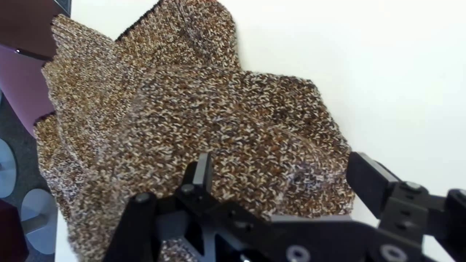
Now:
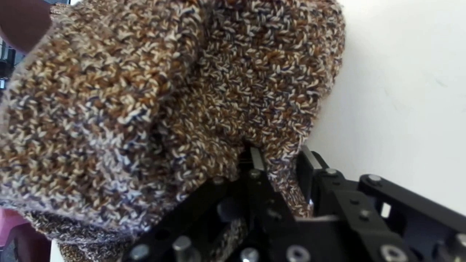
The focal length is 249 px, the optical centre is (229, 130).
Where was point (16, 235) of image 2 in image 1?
out of view
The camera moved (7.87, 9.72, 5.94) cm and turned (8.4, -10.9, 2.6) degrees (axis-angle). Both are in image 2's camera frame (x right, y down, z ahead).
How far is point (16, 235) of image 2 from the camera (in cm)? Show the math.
In image 1: out of view, so can't triangulate
Depth by eye: about 140.2 cm
